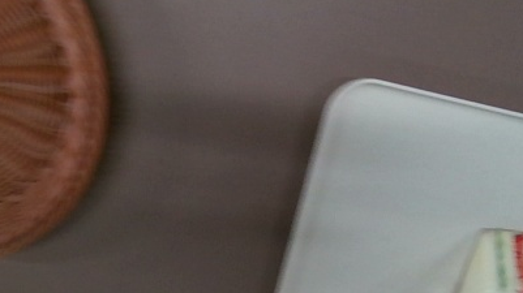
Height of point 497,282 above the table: 3.5 cm
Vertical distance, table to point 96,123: 5.1 cm
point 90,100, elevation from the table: 5.0 cm
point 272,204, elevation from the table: 0.0 cm
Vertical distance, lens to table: 41.2 cm
